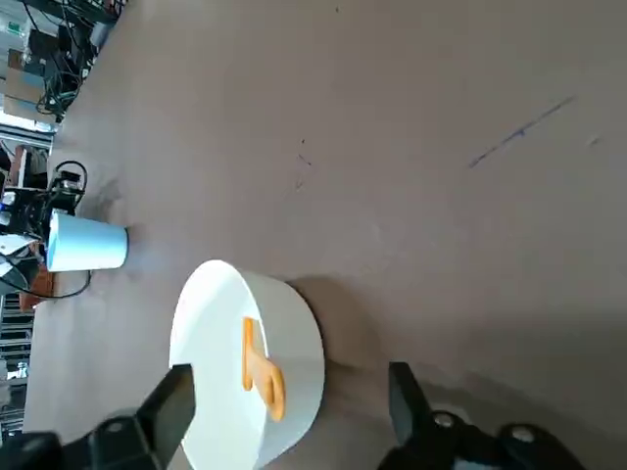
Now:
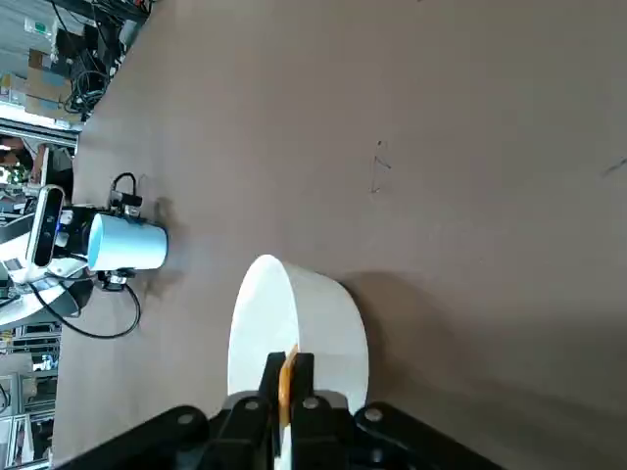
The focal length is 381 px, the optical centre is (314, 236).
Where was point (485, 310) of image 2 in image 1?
[381, 297]
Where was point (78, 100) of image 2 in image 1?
[52, 101]
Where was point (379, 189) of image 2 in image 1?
[302, 186]
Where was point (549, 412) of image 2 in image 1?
[427, 389]
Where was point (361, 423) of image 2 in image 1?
on the gripper
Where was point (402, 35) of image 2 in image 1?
[323, 41]
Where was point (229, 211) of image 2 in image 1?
[181, 209]
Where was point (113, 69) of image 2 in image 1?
[85, 70]
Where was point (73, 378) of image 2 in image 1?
[41, 382]
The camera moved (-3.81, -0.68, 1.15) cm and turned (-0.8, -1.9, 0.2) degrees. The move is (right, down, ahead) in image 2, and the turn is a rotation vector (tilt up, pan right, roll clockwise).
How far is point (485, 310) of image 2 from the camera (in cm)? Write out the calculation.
Match in image 1: (381, 297)
Lens distortion: small
Corrected for the turn = (381, 297) rotated by (0.8, 1.9, -0.2) degrees = (394, 292)
Shift in x = 394 - 485 = -91 px
Pixels from centre = 394 - 314 = 80 px
Depth = (focal length · move right - pixels from centre · move ahead) / shift = (381 · (-3.81) - 80 · 1.15) / (-91) = (-1451.61 - 92) / (-91) = -1543.61 / (-91) = 17.0 cm
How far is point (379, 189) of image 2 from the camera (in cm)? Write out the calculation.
Match in image 1: (302, 186)
Lens distortion: small
Corrected for the turn = (302, 186) rotated by (0.8, 1.9, -0.2) degrees = (314, 181)
Shift in x = 314 - 379 = -65 px
Pixels from centre = 314 - 314 = 0 px
Depth = (focal length · move right - pixels from centre · move ahead) / shift = (381 · (-3.81) - 0 · 1.15) / (-65) = (-1451.61 - 0) / (-65) = -1451.61 / (-65) = 22.3 cm
